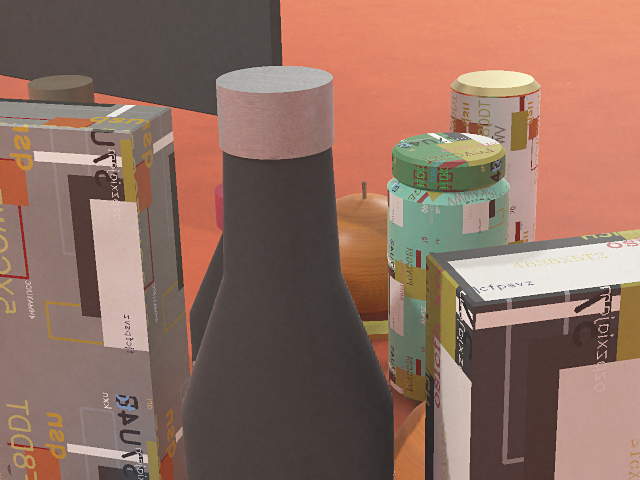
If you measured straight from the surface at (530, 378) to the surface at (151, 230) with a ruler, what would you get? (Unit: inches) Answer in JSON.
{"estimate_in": 9.2}
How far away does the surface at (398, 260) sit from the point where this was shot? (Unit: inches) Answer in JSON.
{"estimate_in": 23.7}
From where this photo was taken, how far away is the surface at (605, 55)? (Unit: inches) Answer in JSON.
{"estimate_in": 54.7}
